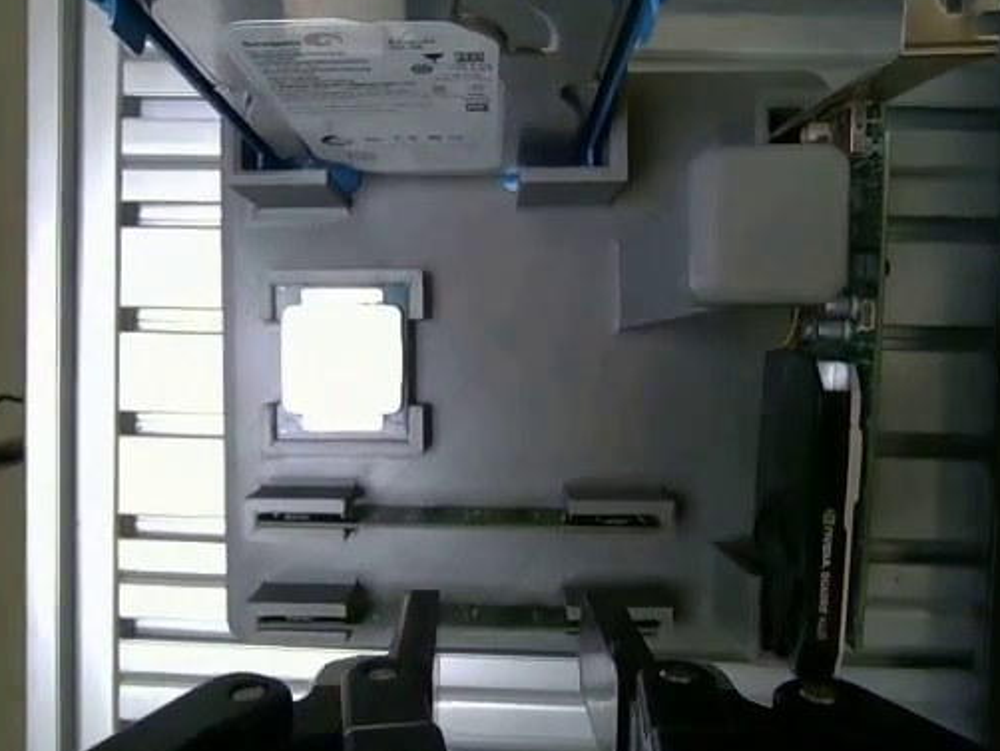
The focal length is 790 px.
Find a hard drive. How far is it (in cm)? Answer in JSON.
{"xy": [459, 38], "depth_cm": 16.7}
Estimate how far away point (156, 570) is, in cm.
30.2
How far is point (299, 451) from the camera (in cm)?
27.6
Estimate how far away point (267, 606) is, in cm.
26.6
